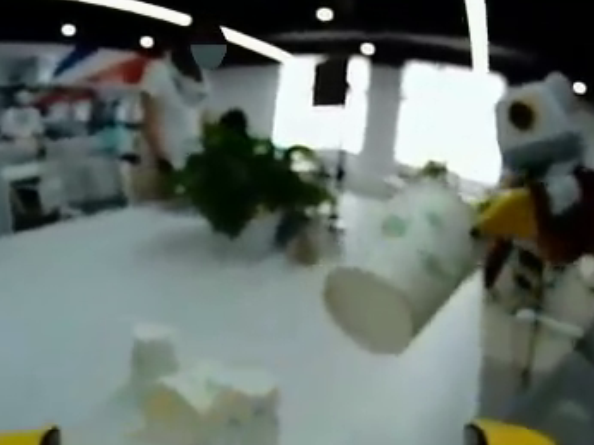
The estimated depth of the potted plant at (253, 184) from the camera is 80 centimeters.
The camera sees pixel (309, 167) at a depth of 88 centimeters.
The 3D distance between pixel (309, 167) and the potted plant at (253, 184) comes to 16 centimeters.
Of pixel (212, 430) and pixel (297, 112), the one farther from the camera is pixel (297, 112).
